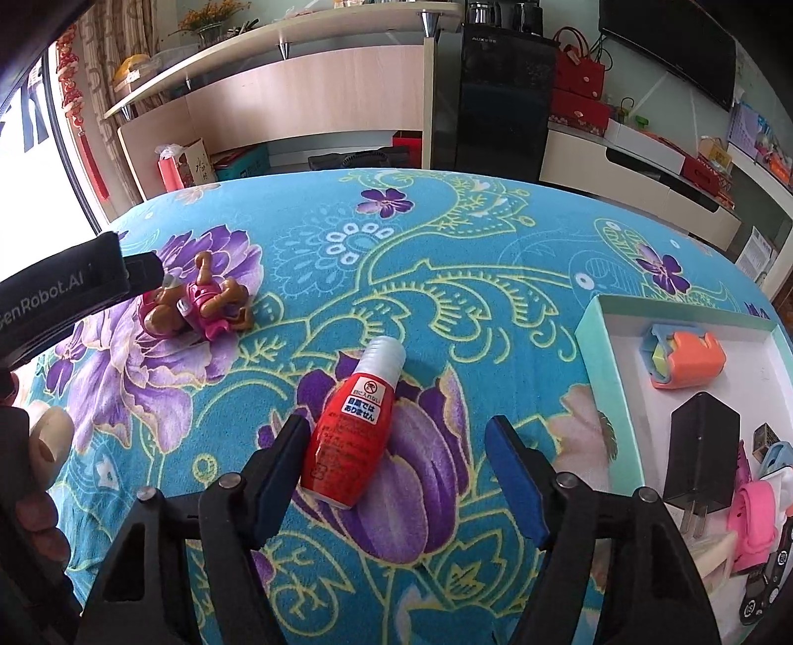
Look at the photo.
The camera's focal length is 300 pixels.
How is the red bottle positioned relative to the camera? Give its x, y, z in inches, where the axes are x right, y down, z forward. (-0.6, 1.3, 4.2)
